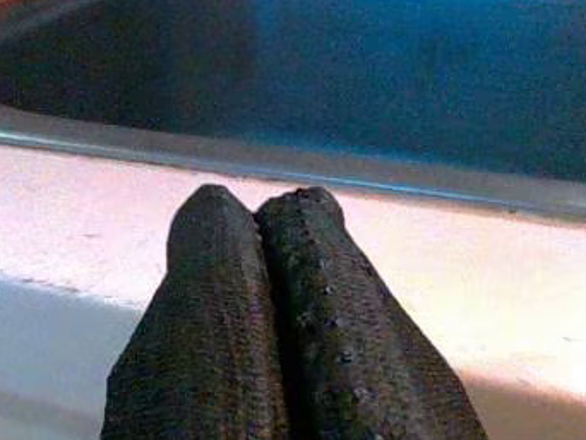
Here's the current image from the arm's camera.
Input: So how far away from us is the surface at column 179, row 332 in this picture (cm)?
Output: 6.7
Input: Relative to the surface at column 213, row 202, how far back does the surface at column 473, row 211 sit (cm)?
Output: 9.4
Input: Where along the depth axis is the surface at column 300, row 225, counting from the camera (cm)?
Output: 8.5
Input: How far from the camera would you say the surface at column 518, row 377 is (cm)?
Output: 13.2
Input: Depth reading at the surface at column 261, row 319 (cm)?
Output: 7.0
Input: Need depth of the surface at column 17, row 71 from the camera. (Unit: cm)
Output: 36.9
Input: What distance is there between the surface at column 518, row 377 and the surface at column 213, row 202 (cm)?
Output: 7.4
